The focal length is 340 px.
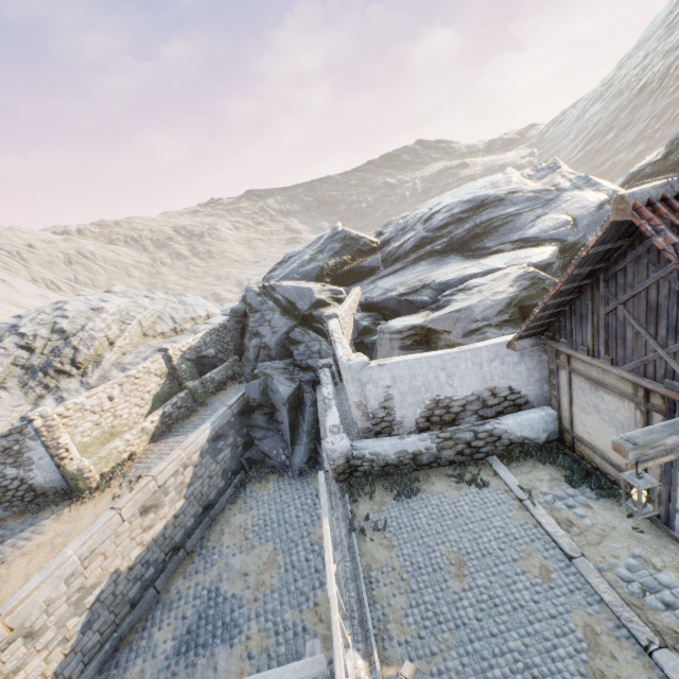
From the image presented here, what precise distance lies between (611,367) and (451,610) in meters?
5.07

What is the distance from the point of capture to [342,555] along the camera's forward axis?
7.26 meters

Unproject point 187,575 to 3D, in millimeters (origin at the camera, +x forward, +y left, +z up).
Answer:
(11836, 5308, -8230)

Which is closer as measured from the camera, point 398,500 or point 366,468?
point 398,500

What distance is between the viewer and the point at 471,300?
1237cm

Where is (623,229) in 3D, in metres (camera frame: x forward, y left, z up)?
(4.75, -3.97, 1.54)

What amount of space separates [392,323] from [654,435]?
10.7 meters

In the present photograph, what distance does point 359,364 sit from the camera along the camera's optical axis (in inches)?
348

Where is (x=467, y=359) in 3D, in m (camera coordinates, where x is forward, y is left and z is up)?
(8.59, -3.24, -0.50)

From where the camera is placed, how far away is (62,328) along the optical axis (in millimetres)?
20234

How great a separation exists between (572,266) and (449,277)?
448 inches

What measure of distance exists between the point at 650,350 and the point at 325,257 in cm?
1951

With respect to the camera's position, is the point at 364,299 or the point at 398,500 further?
the point at 364,299

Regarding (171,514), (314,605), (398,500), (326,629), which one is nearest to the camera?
(398,500)

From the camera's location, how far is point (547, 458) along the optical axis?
27.1 feet

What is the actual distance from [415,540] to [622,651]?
3.42 m

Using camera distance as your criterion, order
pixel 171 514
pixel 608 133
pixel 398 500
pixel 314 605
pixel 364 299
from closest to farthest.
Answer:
pixel 398 500 → pixel 314 605 → pixel 171 514 → pixel 364 299 → pixel 608 133

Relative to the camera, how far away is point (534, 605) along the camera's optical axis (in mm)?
5625

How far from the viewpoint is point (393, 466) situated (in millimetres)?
9164

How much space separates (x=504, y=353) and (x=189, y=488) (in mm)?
12379

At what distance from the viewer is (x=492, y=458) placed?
880cm

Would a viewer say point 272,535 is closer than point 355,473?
No

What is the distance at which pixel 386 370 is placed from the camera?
8.81 metres
